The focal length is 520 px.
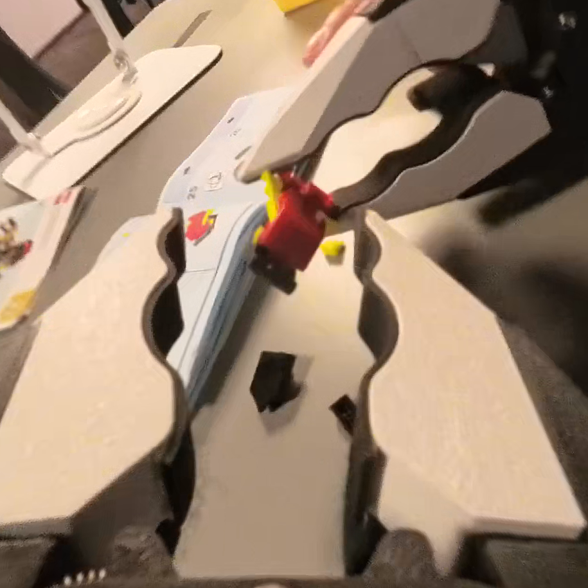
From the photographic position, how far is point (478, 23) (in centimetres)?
16.0

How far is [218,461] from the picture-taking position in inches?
7.66

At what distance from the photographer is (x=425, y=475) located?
7.0 centimetres

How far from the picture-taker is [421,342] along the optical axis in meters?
0.09

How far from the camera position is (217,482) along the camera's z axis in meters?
0.19

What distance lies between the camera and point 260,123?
1.148ft

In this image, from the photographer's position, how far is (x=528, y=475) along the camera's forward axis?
0.07 m

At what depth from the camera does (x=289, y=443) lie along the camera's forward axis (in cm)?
18.8
